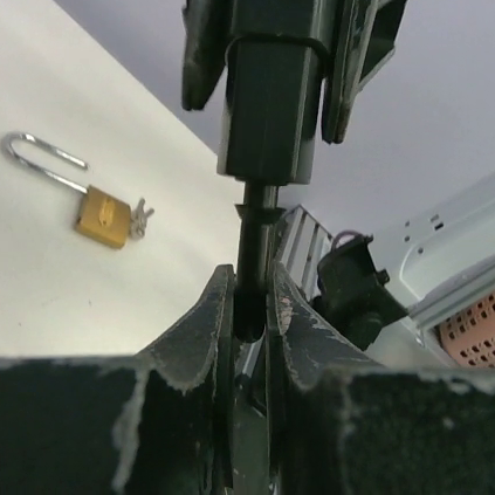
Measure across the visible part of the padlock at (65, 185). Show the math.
Actual size ~ 14.9 cm
Opposite edges: (2, 145), (143, 236)
Size in the image = sqrt((143 - 2)**2 + (236 - 145)**2) = 168 px
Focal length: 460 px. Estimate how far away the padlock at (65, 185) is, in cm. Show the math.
Distance = focal length * actual size / size in the image = 460 * 14.9 / 168 = 40.8 cm
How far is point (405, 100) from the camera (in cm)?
65.6
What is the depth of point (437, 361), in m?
0.763
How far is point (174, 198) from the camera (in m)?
0.541
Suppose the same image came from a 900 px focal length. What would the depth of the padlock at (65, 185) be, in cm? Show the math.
Distance = focal length * actual size / size in the image = 900 * 14.9 / 168 = 79.8 cm
